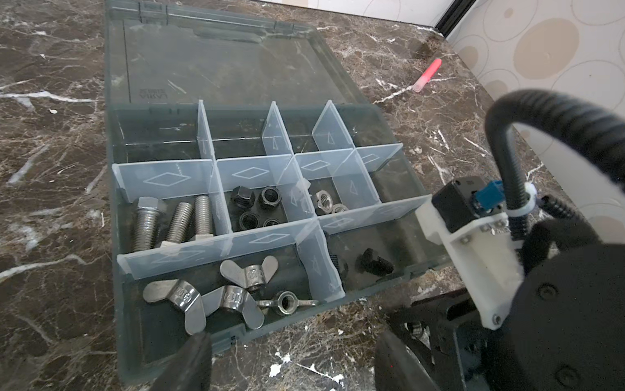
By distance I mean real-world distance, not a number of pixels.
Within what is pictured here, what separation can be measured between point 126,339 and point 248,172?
0.149 meters

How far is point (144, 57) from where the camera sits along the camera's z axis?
12.34 inches

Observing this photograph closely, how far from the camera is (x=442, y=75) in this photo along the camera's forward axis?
1.911 ft

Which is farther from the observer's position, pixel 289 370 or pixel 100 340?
pixel 289 370

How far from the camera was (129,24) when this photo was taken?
12.87 inches

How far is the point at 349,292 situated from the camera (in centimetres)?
27.7

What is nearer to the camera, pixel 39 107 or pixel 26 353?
pixel 26 353

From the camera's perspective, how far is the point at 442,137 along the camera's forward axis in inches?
18.70

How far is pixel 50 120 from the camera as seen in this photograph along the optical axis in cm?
24.0

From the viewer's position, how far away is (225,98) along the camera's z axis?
33.3 cm

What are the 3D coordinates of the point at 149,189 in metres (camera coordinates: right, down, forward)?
(-0.138, -0.005, 0.224)

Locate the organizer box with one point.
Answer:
(139,351)

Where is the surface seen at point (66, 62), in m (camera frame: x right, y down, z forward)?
(-0.262, -0.133, 0.273)

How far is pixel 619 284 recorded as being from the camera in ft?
0.324

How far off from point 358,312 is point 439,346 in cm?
9.6

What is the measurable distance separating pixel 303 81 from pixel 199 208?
0.252 metres

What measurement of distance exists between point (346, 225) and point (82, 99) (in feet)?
0.962

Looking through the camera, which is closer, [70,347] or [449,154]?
[70,347]
